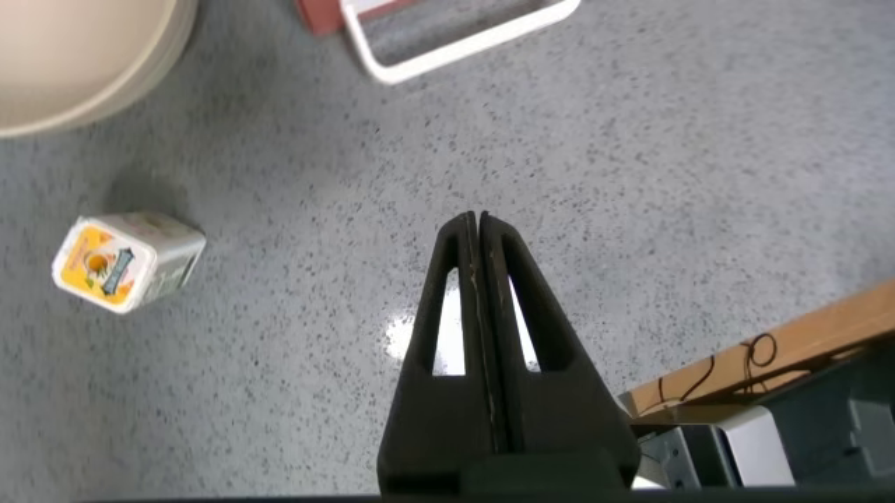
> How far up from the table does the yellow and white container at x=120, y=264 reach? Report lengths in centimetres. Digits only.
7.9
